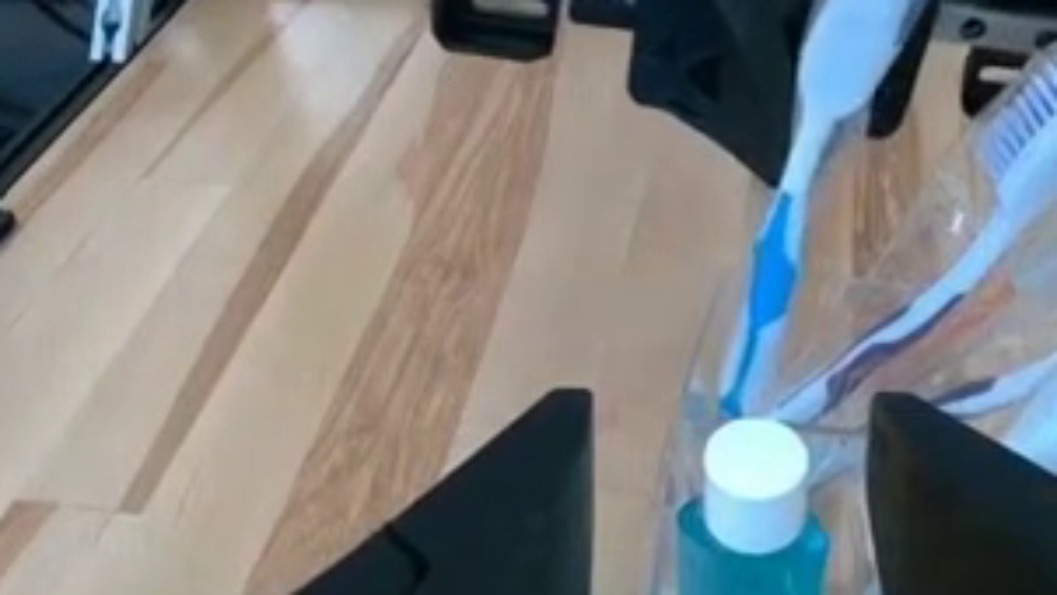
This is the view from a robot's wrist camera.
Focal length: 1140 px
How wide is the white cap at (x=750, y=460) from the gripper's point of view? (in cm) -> 2.1 centimeters
